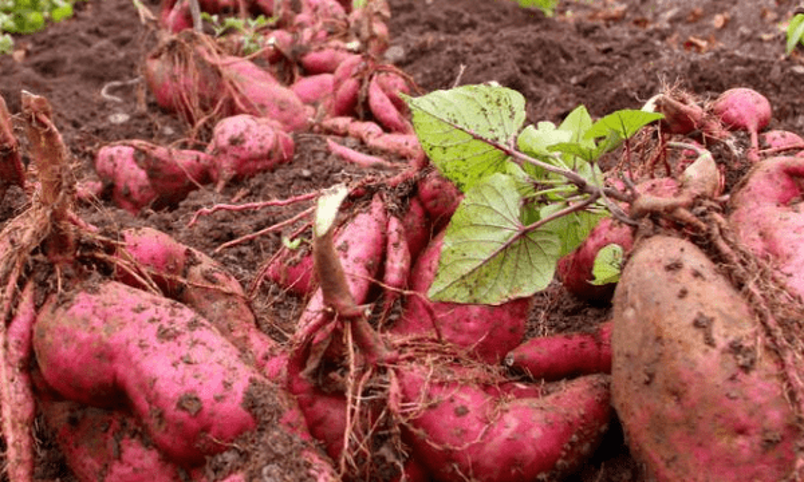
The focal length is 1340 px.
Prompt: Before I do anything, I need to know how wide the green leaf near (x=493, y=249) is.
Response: Around 3.5 in

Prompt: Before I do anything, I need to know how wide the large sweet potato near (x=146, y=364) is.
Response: Around 3.2 in

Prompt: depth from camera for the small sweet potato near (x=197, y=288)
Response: Around 39.3 in

